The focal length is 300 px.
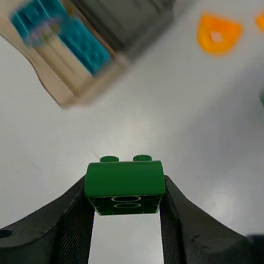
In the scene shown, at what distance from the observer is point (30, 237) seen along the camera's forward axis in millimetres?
72

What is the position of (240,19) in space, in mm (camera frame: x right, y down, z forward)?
(124, -128, 340)

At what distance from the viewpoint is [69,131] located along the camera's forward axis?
384mm

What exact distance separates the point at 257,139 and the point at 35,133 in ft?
0.914

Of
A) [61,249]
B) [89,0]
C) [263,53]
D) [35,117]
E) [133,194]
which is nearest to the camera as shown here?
[61,249]

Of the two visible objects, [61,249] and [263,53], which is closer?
[61,249]

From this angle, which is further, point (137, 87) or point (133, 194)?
point (137, 87)

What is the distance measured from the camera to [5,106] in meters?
0.398

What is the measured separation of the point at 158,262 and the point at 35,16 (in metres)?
0.331

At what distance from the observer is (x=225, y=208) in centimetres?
35.3

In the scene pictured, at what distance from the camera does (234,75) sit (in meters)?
0.344

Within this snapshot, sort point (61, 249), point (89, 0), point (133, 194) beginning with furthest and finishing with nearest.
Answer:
1. point (89, 0)
2. point (133, 194)
3. point (61, 249)

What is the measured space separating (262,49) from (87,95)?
210mm

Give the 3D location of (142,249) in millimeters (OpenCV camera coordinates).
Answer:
(13, 152, 374)

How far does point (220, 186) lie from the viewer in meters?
0.353

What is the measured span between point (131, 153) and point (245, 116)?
0.143 metres

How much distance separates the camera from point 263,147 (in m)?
0.342

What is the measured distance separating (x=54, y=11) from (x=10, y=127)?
0.529ft

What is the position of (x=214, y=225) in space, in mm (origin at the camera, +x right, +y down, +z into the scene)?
(24, 27, 83)

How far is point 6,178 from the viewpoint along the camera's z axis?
403mm

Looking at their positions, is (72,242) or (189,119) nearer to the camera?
(72,242)

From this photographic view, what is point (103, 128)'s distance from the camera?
375 mm

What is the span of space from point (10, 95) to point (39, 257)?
0.367 metres
